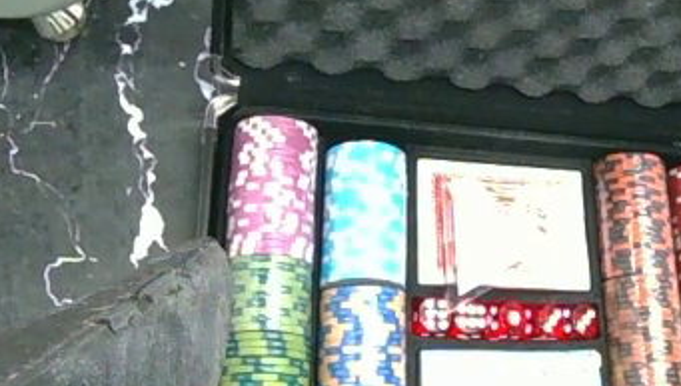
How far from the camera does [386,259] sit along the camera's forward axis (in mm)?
400

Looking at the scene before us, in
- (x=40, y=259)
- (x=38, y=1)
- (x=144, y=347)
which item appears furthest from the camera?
(x=40, y=259)

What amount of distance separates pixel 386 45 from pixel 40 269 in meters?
0.189

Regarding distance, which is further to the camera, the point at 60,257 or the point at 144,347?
the point at 60,257

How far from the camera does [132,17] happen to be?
47.4cm

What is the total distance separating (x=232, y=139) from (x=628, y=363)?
0.219m

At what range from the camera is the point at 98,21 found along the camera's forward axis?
47.0 cm

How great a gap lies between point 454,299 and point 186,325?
29.3 cm

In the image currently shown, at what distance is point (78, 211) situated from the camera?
43.5cm

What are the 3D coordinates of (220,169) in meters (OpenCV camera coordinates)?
(-0.054, -0.012, 0.424)

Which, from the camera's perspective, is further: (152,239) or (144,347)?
(152,239)

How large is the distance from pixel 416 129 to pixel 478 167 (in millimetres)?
41

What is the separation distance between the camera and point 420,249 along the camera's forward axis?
425 millimetres

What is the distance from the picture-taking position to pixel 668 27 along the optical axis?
1.339ft

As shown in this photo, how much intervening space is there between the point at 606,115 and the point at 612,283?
0.301ft

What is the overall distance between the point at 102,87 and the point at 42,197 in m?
0.063

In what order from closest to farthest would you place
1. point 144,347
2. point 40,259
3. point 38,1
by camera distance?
point 144,347, point 38,1, point 40,259

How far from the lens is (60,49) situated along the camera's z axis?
1.512ft

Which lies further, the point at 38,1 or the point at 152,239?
the point at 152,239

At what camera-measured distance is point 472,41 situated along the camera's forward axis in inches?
16.33

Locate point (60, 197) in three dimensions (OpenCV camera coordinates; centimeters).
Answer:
(-12.8, 0.1, 43.6)

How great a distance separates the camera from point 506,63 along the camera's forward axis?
427 millimetres

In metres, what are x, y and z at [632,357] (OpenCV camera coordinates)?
(0.142, 0.080, 0.406)
